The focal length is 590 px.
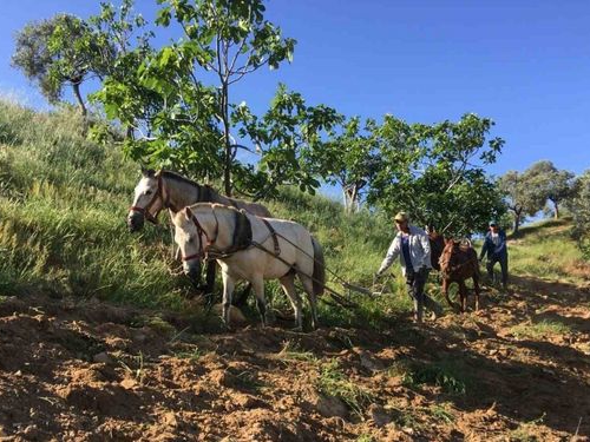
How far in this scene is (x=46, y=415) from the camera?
11.9 ft

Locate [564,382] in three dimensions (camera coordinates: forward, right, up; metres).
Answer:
(7.09, 3.17, -1.90)

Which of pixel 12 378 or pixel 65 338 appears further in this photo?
pixel 65 338

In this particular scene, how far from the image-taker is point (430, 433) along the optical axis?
4.78 meters

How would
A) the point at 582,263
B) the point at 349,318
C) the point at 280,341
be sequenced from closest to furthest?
the point at 280,341
the point at 349,318
the point at 582,263

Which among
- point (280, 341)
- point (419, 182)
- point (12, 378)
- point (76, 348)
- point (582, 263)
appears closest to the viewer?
point (12, 378)

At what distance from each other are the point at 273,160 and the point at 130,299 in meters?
2.80

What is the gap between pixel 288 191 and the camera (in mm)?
18769

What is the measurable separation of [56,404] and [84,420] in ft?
0.80

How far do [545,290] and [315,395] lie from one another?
13.1 m

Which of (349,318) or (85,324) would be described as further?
(349,318)

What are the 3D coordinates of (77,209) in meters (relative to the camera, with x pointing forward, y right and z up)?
(9.05, -3.36, 0.18)

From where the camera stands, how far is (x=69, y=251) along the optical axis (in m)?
7.37

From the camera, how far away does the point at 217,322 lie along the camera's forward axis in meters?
6.79

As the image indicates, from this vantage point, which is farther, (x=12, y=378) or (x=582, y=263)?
(x=582, y=263)

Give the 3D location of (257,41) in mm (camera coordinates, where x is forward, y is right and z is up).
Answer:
(7941, -499, 2402)

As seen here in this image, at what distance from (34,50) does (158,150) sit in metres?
23.0

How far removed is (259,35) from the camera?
7895 mm

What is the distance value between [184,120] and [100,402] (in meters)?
4.60

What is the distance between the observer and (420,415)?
5.13 m

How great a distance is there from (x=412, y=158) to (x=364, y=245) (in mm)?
2616

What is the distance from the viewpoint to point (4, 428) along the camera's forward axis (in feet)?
11.0

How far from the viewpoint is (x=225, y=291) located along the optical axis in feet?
22.2
